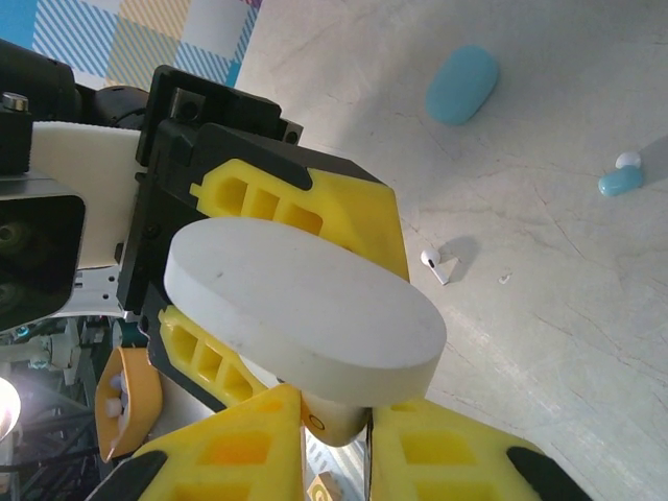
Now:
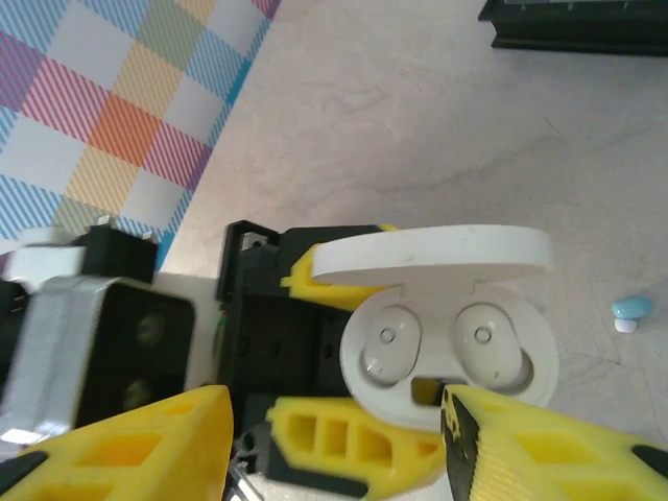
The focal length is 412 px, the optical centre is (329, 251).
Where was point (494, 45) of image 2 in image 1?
out of view
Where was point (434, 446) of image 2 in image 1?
moved
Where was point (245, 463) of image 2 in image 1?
moved
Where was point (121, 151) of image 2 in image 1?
out of view
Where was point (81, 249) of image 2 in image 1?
moved
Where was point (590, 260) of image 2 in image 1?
out of view
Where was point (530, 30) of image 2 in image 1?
out of view
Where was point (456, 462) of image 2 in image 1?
on the gripper
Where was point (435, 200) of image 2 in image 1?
out of view
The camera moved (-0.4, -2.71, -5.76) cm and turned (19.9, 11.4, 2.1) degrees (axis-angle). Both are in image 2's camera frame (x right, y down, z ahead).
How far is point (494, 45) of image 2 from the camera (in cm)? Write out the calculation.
Same point in image 1: out of view, so can't triangulate
Estimated depth: about 40.5 cm
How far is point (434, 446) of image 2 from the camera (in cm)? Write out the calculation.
Same point in image 1: it moved, so can't triangulate
Estimated depth: about 11.2 cm
